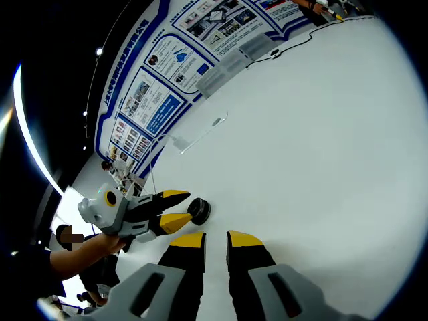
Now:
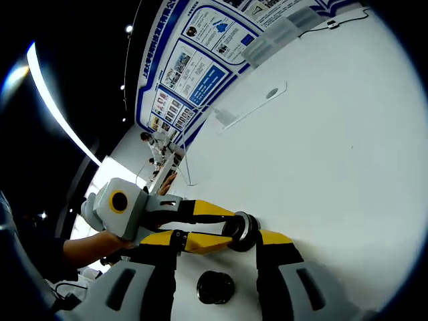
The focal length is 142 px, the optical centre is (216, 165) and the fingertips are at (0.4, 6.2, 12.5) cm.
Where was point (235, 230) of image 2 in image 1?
[193, 208]
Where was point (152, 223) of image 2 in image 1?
[133, 217]
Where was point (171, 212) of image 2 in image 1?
[148, 203]
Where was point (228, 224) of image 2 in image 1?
[191, 205]
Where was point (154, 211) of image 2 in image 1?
[135, 207]
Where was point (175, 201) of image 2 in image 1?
[149, 197]
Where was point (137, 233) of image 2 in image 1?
[122, 226]
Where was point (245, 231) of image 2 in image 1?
[200, 210]
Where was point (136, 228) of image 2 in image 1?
[121, 221]
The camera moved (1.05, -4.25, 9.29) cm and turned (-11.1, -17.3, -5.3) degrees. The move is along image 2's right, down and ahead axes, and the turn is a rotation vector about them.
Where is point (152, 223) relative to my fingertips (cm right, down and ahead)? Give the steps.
Same point in image 1: (133, 217)
Lens distortion: significant, but it mostly cancels in the depth
Without the rotation = (133, 217) rotated by (11.1, 17.3, 5.3) degrees = (183, 179)
Shift in y = 179 − 223 = -44 px
Pixels from centre = 179 − 165 = 14 px
Depth = (focal length × move down − pixels from centre × move ahead) ÷ shift = (142 × (-4.25) − 14 × 9.29) ÷ (-44) = (-603.5 − 130.06) ÷ (-44) = -733.56 ÷ (-44) = 16.7 cm
Right of the camera ≈ -8.7 cm
Down from the camera ≈ 7.9 cm
From the fingertips = (right, down, depth) − fingertips = (-8.7, 7.9, 16.7) − (0.4, 6.2, 12.5) = (-9.1, 1.7, 4.2) cm
Between the fingers? no
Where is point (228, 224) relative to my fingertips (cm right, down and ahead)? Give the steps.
Same point in image 1: (191, 205)
Lens distortion: small
Without the rotation = (191, 205) rotated by (11.1, 17.3, 5.3) degrees = (232, 176)
Shift in y = 176 − 224 = -48 px
Pixels from centre = 176 − 165 = 11 px
Depth = (focal length × move down − pixels from centre × move ahead) ÷ shift = (142 × (-4.25) − 11 × 9.29) ÷ (-48) = (-603.5 − 102.19) ÷ (-48) = -705.69 ÷ (-48) = 14.7 cm
Right of the camera ≈ 1.3 cm
Down from the camera ≈ 6.5 cm
From the fingertips = (right, down, depth) − fingertips = (1.3, 6.5, 14.7) − (0.4, 6.2, 12.5) = (0.9, 0.3, 2.2) cm
Between the fingers? no
